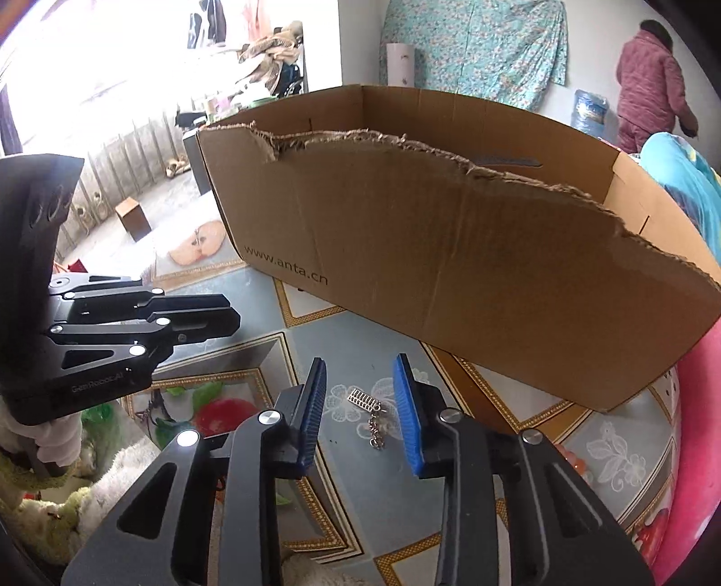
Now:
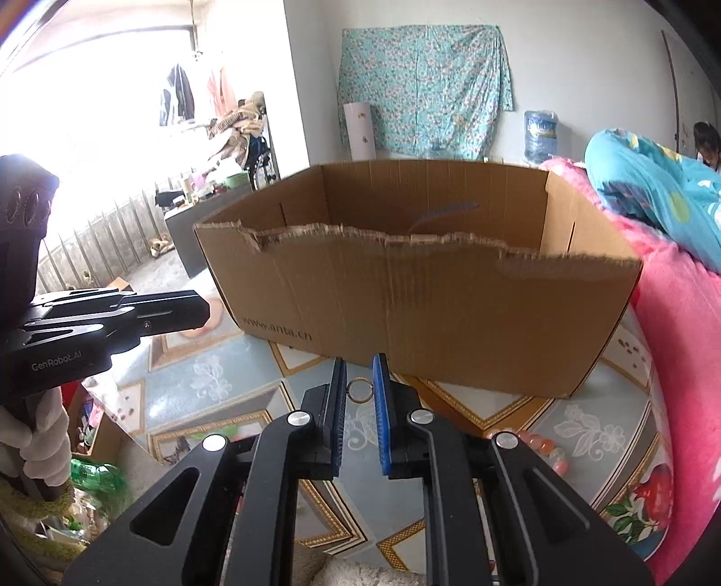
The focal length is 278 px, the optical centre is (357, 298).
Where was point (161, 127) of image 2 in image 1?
[188, 49]
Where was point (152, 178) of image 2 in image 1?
[174, 99]
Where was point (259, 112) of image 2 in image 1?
[296, 41]
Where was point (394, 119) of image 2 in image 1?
[438, 66]
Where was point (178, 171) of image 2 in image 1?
[203, 93]
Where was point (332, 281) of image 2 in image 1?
[371, 212]
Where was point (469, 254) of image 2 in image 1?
[580, 216]
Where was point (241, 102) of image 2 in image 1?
[277, 29]
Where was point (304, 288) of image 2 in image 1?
[330, 217]
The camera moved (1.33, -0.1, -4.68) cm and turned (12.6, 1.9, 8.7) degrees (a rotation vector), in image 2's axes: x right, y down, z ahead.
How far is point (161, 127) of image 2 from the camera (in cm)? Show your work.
Same point in image 1: (188, 49)
Lens distortion: too large to triangulate
Depth by eye: about 158.4 cm
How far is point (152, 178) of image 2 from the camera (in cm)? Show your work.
Same point in image 1: (174, 99)
Lens distortion: too large to triangulate
Depth by eye: about 180.4 cm
